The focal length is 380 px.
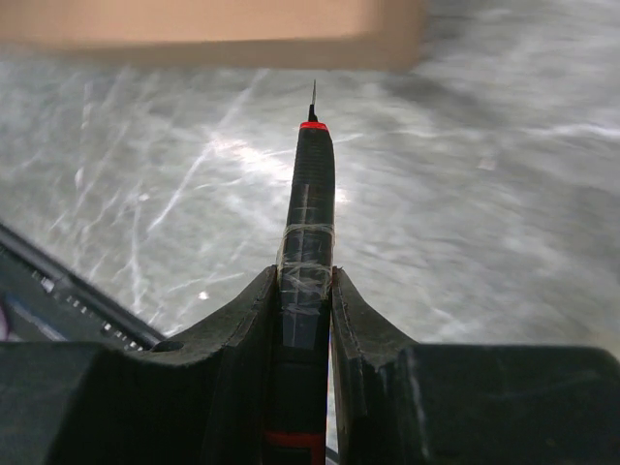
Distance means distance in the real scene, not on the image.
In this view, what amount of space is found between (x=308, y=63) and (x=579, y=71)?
156 millimetres

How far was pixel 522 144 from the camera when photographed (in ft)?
0.733

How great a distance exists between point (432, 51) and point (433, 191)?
3.37 inches

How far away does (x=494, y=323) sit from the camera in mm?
258

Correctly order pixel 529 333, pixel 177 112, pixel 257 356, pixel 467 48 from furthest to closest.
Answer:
1. pixel 177 112
2. pixel 529 333
3. pixel 467 48
4. pixel 257 356

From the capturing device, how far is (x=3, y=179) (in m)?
0.434

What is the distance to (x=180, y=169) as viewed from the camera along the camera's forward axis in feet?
1.075

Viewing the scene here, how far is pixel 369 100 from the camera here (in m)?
0.251

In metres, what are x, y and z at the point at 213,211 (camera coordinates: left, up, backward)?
(0.089, 0.016, -0.326)

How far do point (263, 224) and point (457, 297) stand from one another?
15.7 centimetres

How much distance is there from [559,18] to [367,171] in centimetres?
13.5

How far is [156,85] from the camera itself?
1.033 feet

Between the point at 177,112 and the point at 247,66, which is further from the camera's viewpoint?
the point at 177,112

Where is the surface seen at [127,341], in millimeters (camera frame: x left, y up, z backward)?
(212, -124, -421)

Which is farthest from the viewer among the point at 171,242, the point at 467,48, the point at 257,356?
the point at 171,242

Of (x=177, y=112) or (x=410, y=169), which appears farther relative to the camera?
(x=177, y=112)

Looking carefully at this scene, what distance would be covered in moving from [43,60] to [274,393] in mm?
405

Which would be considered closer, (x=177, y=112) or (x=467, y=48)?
(x=467, y=48)

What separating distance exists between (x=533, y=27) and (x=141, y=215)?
33.9cm

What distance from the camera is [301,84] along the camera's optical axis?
10.48 inches

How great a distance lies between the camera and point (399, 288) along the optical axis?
0.278 m

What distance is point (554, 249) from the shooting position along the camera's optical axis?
0.231 meters

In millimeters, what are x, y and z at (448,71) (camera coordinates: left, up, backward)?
(-79, 96, -229)
